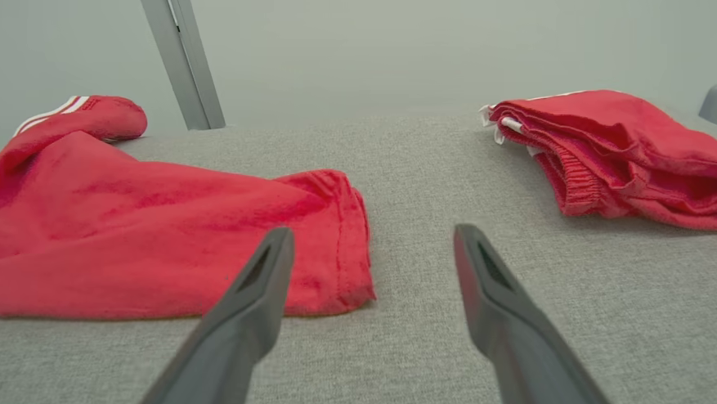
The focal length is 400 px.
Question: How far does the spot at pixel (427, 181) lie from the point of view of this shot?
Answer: Roughly 30.0 cm.

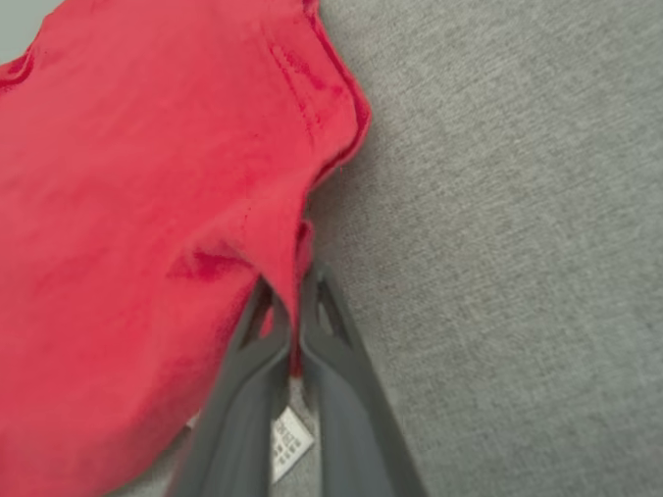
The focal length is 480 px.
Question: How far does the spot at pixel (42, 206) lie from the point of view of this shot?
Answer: Roughly 21.2 cm.

